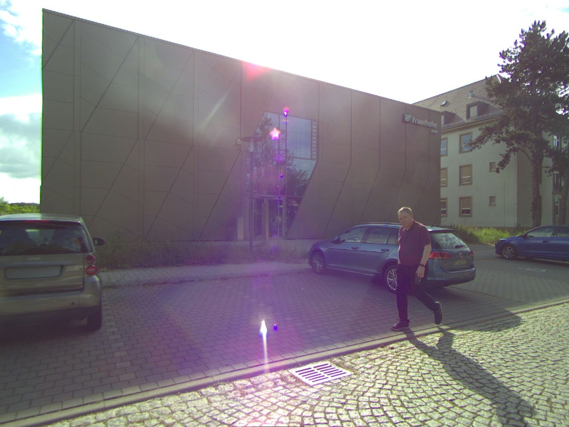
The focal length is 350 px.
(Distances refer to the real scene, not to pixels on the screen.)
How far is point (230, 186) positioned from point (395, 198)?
43.9 ft

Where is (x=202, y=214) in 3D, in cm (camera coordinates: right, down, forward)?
(-442, 6, 1876)

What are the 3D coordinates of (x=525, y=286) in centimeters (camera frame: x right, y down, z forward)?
(579, 170, 855)

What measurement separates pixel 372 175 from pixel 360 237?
17680mm

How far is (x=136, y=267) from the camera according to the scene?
9.61 meters

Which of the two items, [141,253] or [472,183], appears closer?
[141,253]

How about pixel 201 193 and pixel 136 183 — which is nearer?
pixel 136 183

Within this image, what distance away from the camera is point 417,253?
5.28 metres

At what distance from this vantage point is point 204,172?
1882 centimetres

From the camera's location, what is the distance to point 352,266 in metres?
8.70

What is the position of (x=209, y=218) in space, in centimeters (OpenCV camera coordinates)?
(-406, 26, 1892)

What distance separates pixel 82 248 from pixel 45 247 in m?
0.42

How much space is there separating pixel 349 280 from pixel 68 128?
46.5ft

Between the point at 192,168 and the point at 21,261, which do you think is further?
the point at 192,168

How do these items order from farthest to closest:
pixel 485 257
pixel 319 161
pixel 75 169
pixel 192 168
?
pixel 319 161, pixel 192 168, pixel 75 169, pixel 485 257

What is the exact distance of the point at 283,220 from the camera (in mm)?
21443

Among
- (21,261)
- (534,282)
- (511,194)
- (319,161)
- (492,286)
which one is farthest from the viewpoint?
(511,194)

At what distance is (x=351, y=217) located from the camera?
24253 mm

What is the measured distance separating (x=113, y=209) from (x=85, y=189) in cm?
144

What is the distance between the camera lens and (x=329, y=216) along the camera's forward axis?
23.3 meters

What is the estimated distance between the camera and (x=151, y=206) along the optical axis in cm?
1740

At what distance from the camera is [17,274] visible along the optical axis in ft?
13.8

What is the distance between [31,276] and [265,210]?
12.7 metres
